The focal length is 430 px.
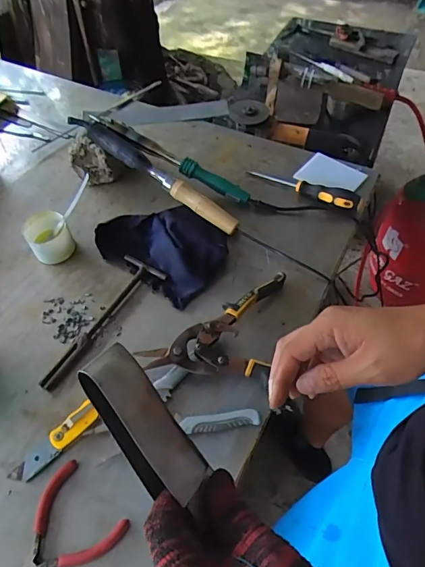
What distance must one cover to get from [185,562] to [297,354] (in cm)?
17.6

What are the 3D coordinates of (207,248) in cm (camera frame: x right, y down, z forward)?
(-0.8, -5.2, 64.9)

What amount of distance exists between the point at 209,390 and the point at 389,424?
21.8 centimetres

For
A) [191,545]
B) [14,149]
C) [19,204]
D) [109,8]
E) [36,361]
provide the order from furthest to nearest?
[109,8] → [14,149] → [19,204] → [36,361] → [191,545]

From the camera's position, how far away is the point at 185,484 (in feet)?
0.906

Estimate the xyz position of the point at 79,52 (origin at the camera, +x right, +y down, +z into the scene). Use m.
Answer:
(-0.501, -0.870, 1.641)

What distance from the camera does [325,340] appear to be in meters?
0.352

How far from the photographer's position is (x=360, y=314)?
346 mm

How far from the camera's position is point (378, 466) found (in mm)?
455

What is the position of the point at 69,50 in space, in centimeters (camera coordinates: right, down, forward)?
(-53.6, -87.6, 163.2)

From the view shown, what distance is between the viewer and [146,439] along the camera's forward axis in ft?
0.885

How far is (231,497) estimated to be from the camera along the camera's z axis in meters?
0.281

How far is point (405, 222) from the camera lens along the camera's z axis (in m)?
1.166

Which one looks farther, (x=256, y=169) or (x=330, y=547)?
(x=256, y=169)

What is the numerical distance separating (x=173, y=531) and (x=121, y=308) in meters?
0.407

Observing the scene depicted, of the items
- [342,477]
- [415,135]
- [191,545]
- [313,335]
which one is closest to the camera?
[191,545]

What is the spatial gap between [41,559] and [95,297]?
0.327m

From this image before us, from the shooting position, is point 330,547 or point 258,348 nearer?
point 330,547

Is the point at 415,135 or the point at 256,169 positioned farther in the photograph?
the point at 415,135

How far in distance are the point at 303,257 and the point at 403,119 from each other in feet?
5.815

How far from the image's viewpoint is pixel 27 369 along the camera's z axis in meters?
0.577

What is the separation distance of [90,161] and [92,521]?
0.550 metres

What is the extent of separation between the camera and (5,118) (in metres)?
0.896
